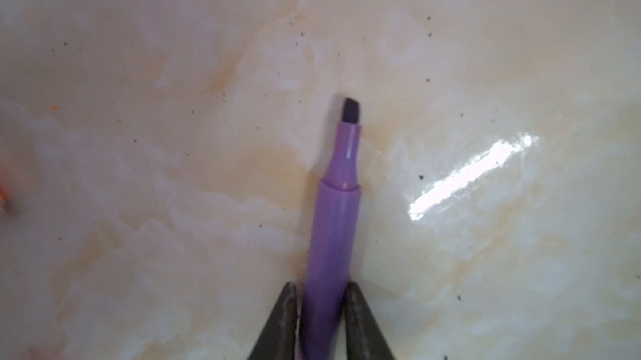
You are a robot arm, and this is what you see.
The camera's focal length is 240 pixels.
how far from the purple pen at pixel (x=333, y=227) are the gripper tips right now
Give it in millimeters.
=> The fingertips are 32 mm from the purple pen at pixel (x=333, y=227).
